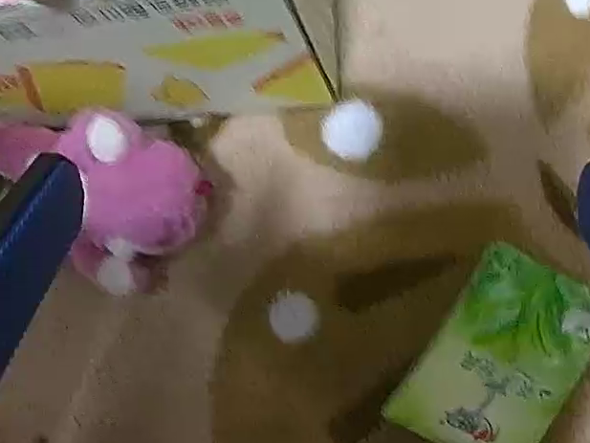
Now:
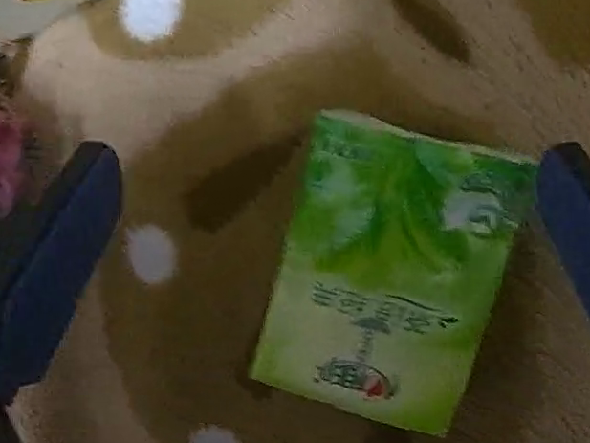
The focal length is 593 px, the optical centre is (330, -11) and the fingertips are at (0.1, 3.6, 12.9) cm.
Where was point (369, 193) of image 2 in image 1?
[521, 298]
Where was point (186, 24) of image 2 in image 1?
[379, 154]
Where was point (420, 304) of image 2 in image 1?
[531, 378]
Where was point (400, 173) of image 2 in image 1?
[543, 290]
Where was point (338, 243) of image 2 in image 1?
[493, 327]
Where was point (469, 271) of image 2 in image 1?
[568, 361]
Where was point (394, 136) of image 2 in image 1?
[543, 267]
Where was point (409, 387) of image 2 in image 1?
[504, 436]
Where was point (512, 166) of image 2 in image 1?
out of view
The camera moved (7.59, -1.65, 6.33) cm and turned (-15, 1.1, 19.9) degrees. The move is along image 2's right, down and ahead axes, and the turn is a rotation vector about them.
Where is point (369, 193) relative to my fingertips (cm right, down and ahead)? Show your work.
Match in image 1: (521, 298)
Lens distortion: too large to triangulate
Estimated depth ≈ 12.9 cm
Right of the camera ≈ 0.9 cm
Down from the camera ≈ 4.6 cm
From the fingertips = (right, down, depth) - fingertips = (0.9, 4.6, 12.9) - (0.1, 3.6, 12.9) = (0.8, 1.0, 0.0) cm
Between the fingers? yes
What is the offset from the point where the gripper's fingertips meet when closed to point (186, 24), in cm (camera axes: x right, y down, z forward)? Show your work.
Match in image 1: (379, 154)
Lens distortion: small
With the camera's turn undone = (379, 154) rotated by (15, -1.1, -19.9) degrees = (391, -26)
Parallax in x = 391 - 186 = 205 px
Pixels from centre = 391 - 330 = 61 px
Depth = (focal length · move right - pixels from centre · move ahead) / parallax = (593 · 7.59 - 61 · 6.33) / 205 = (4500.87 - 386.13) / 205 = 4114.74 / 205 = 20.1 cm
Right of the camera = (x - centre x) · depth / focal length = (186 - 330) · 20.1 / 593 = -4.9 cm
Down from the camera = (y - centre y) · depth / focal length = (24 - (-11)) · 20.1 / 593 = 1.2 cm
From the fingertips = (right, down, depth) - fingertips = (-4.9, 1.2, 20.1) - (0.1, 3.6, 12.9) = (-5.0, -2.4, 7.2) cm
Between the fingers? no
